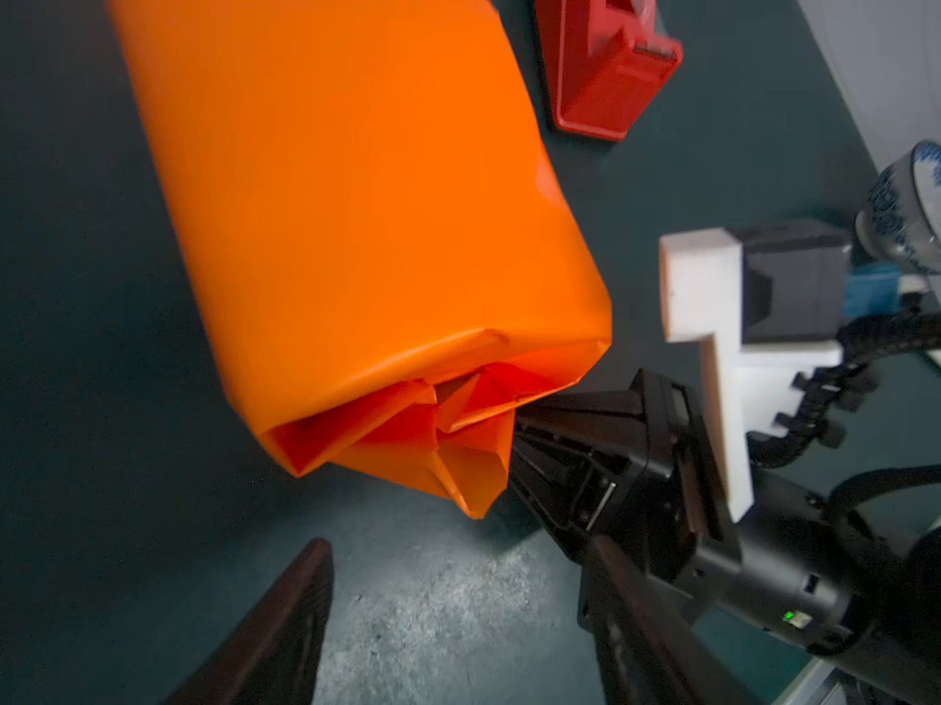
Q1. Gripper needs to go left or right to reach the red tape dispenser located at (611, 62)? Tell me briefly.
A1. I'm going with right.

Q2. Determine the axial distance between the fingertips and the red tape dispenser located at (611, 62). [cm] No need to be exact. Tell me briefly.
A2. 21 cm from the fingertips.

Q3. The red tape dispenser located at (611, 62) - up or down from the gripper axis in the wrist image? Tell me briefly.
A3. Up from the camera's view.

